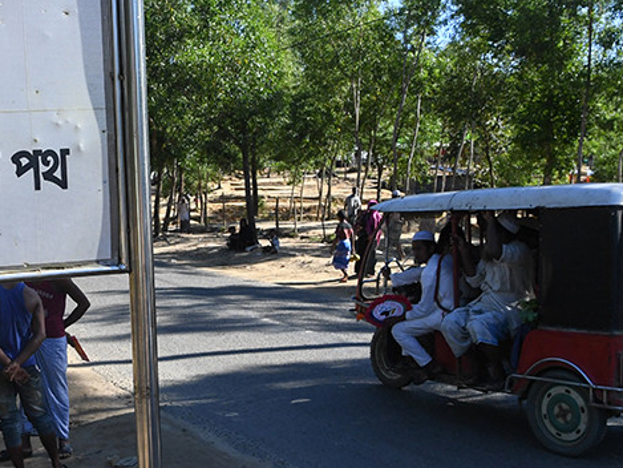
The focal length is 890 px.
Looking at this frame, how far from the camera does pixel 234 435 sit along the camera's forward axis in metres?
7.70

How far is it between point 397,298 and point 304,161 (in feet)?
76.6

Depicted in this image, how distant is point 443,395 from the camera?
29.4ft

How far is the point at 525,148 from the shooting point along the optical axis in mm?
24538

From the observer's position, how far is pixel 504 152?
33.9 meters

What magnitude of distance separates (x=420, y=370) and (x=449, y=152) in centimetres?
3014

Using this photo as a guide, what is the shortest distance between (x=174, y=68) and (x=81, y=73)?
2404 cm

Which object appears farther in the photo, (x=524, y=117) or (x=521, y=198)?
(x=524, y=117)

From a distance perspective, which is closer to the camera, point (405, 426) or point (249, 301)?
point (405, 426)

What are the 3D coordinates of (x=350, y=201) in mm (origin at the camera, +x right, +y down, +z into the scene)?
(898, -777, 21507)

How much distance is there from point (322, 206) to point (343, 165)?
75.8 ft

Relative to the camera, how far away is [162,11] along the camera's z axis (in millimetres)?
27711

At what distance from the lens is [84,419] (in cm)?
818

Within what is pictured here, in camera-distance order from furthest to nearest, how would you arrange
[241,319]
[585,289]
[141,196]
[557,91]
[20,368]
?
[557,91], [241,319], [585,289], [20,368], [141,196]

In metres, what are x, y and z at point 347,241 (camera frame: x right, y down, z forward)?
(0.74, 0.15, 19.13)

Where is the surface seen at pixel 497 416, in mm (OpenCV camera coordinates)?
(1639, 1625, 8235)

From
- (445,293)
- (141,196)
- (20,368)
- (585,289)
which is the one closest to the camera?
(141,196)

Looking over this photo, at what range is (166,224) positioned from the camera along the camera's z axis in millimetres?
35624

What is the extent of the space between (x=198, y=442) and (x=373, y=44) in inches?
751

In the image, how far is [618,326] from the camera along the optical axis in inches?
271

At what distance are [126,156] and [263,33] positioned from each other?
25.5m

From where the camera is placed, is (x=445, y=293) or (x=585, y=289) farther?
(x=445, y=293)

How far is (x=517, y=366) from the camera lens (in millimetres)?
7555
